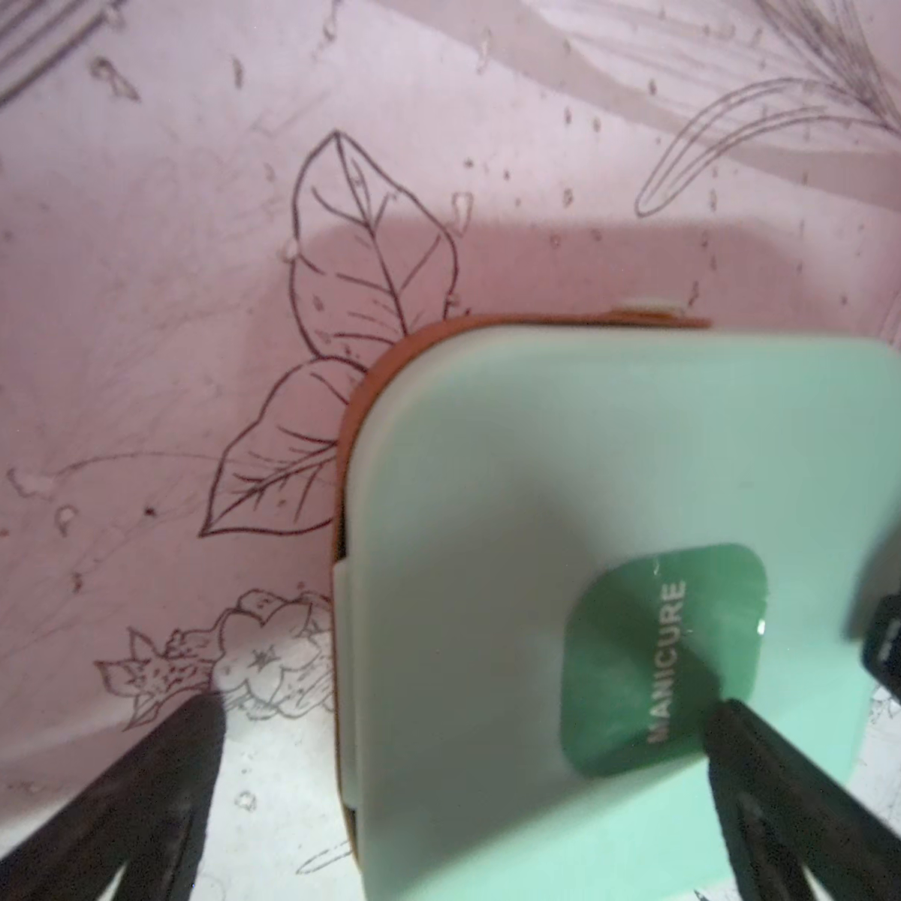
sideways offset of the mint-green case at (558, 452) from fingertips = 1.3 centimetres to the right.
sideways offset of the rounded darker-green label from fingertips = 3.4 centimetres to the right.
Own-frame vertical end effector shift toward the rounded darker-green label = Up.
